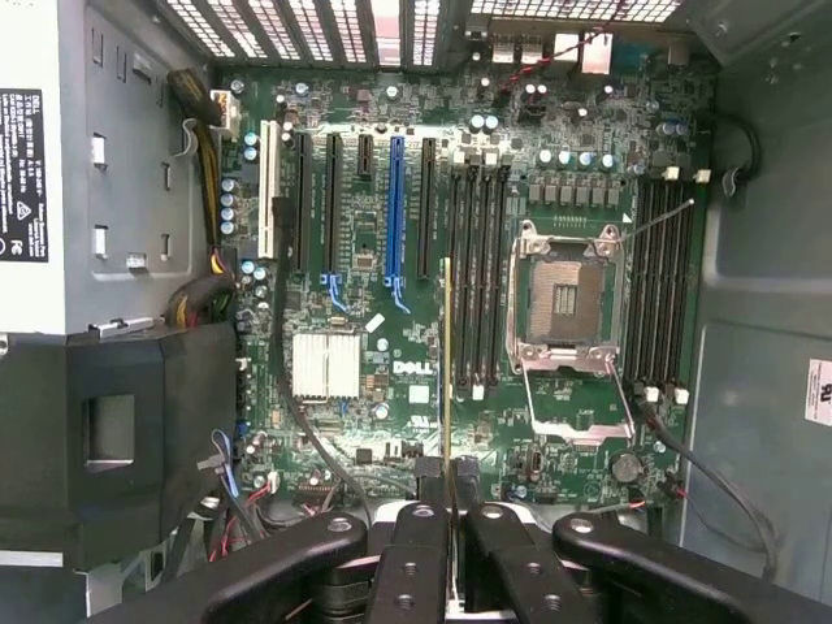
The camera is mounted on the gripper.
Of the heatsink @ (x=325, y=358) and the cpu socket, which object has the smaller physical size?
heatsink
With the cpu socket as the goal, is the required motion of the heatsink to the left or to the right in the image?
right
